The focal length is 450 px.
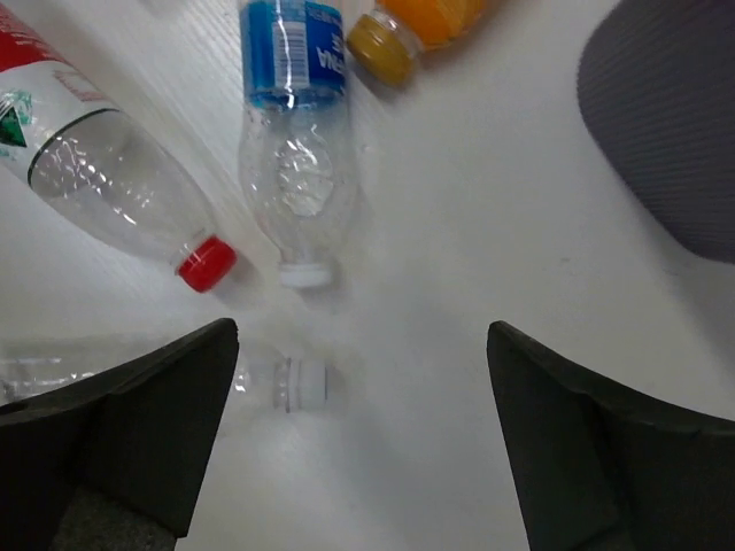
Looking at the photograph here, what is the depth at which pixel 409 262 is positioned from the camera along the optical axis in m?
0.301

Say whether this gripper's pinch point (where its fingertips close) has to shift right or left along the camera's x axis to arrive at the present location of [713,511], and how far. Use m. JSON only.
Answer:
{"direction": "right", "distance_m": 0.046}

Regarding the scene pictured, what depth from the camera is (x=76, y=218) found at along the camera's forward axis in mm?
248

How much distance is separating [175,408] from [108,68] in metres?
0.258

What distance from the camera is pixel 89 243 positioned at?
0.936 feet

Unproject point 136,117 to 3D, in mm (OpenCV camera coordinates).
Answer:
(-151, -96, 278)

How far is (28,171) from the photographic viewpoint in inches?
8.93

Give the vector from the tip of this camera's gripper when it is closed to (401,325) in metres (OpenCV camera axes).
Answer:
(0.022, 0.017, 0.156)

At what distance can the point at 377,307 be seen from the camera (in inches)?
11.92

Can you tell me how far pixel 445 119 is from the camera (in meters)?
0.291

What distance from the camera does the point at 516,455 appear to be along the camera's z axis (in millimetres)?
118

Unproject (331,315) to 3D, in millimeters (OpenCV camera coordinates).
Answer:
(-31, 29, 301)

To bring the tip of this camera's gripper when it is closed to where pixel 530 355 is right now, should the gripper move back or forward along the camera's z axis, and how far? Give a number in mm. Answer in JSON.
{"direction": "back", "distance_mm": 40}

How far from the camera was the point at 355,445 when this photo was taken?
0.313 meters

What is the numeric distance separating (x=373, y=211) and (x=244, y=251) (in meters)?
0.088

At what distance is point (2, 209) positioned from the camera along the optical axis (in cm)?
27.9

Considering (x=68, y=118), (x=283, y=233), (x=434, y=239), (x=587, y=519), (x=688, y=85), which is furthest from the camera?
(x=434, y=239)

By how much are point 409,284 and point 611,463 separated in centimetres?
23.4

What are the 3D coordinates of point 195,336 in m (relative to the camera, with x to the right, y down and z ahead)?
(-0.051, 0.018, 0.125)

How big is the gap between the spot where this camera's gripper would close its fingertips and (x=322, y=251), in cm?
15.2

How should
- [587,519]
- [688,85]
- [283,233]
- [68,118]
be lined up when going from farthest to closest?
[283,233] → [68,118] → [688,85] → [587,519]

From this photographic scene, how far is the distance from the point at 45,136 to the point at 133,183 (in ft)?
0.144

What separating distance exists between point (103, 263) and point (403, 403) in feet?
0.715

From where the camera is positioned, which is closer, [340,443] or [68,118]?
[68,118]

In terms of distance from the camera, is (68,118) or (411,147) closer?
(68,118)

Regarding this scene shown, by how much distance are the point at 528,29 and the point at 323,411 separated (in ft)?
0.941

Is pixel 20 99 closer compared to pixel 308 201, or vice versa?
pixel 20 99
